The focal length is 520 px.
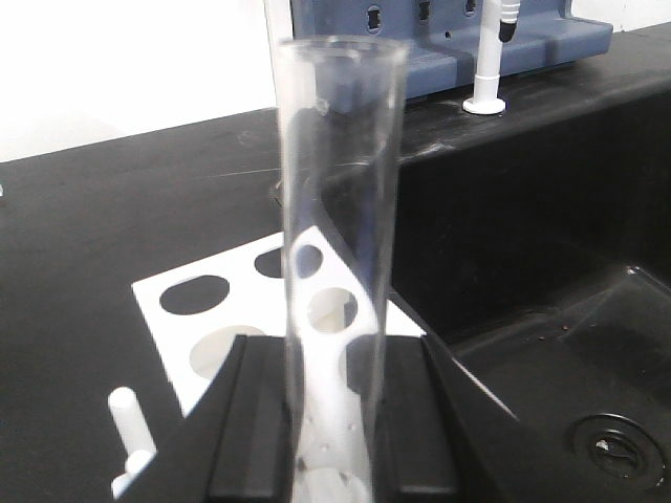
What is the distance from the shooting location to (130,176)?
48.3cm

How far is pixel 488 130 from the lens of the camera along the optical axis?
525 millimetres

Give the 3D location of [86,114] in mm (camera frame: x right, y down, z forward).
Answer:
(-262, -127, 543)

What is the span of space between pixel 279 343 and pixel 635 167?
2.122 feet

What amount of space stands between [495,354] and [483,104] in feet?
0.974

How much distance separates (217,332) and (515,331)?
1.844 ft

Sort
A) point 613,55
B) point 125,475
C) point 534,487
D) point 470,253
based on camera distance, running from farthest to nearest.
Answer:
point 613,55
point 470,253
point 125,475
point 534,487

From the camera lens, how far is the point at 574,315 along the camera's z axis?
0.671 m

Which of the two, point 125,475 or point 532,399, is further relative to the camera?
point 532,399

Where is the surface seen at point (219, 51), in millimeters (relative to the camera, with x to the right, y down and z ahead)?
(-130, -203, 570)

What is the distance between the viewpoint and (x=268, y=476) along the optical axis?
74 mm

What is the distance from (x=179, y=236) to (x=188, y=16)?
275 mm

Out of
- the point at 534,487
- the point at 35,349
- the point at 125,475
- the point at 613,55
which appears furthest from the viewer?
the point at 613,55

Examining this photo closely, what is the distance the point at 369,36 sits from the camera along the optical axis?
587mm

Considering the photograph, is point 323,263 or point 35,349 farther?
point 35,349

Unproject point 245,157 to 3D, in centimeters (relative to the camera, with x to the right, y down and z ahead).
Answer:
(-9.0, -7.7, 50.5)

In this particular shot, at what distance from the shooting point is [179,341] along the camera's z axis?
15.8 cm

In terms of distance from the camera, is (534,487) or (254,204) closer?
(534,487)

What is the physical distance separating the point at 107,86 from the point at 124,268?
0.877 ft

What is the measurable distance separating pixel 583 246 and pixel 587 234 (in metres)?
0.018

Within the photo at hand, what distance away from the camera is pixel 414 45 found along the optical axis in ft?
2.032

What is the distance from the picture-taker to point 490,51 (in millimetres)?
528

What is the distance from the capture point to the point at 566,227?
628 mm
